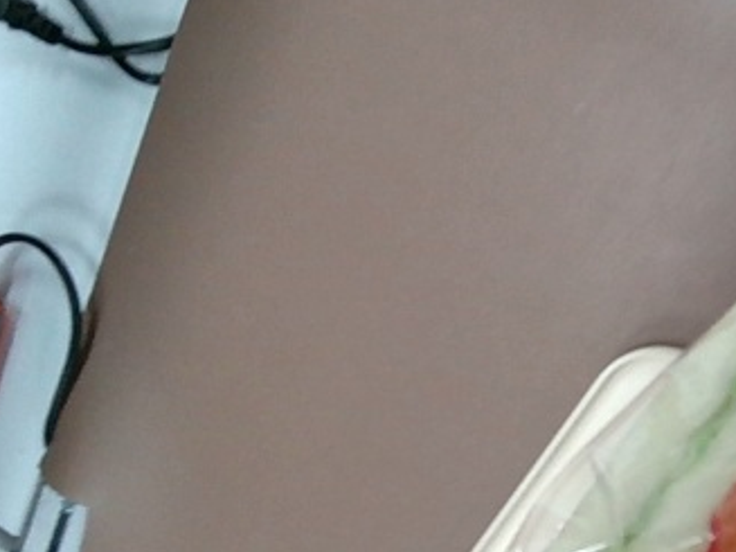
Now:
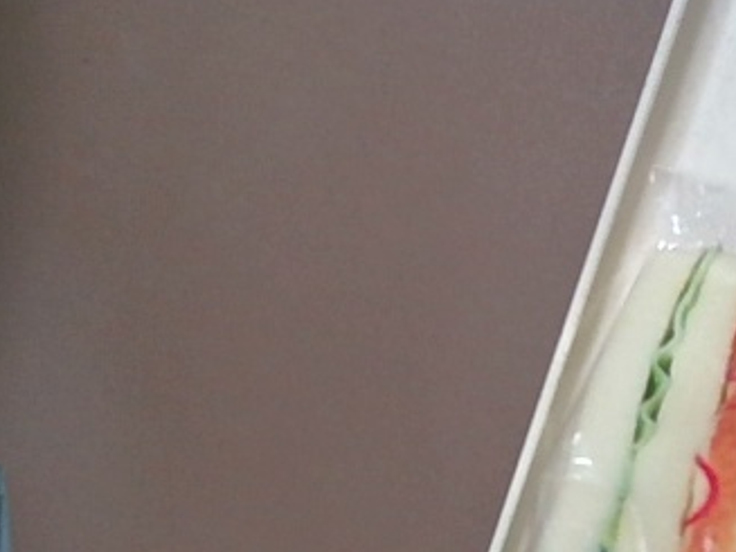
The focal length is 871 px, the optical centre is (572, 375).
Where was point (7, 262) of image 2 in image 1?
[118, 392]
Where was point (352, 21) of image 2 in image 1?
[389, 362]
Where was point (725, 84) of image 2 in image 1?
[568, 468]
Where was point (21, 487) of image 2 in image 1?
[94, 518]
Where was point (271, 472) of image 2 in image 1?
out of view
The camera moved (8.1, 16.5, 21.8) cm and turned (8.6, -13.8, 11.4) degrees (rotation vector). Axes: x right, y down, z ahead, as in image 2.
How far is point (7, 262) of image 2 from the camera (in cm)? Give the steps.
Same point in image 1: (118, 392)
Lens distortion: small
With the camera's turn undone = (118, 392) rotated by (-8.6, 13.8, -11.4) degrees = (376, 581)
Parallax in x = 376 − 7 = 369 px
Pixels from centre = 376 − 572 = -196 px
Depth = (focal length × move right − pixels from centre × move ahead) / parallax = (871 × 8.1 − (-196) × 21.8) / 369 = (7055.1 − (-4272.8)) / 369 = 11327.9 / 369 = 30.7 cm
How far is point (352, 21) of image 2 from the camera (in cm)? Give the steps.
Same point in image 1: (389, 362)
Lens distortion: small
With the camera's turn undone = (389, 362) rotated by (-8.6, 13.8, -11.4) degrees = (614, 508)
Parallax in y = 508 − 21 = 487 px
Pixels from centre = 508 − 375 = 133 px
Depth = (focal length × move down − pixels from centre × move ahead) / parallax = (871 × 16.5 − 133 × 21.8) / 487 = (14371.5 − 2899.4) / 487 = 11472.1 / 487 = 23.6 cm
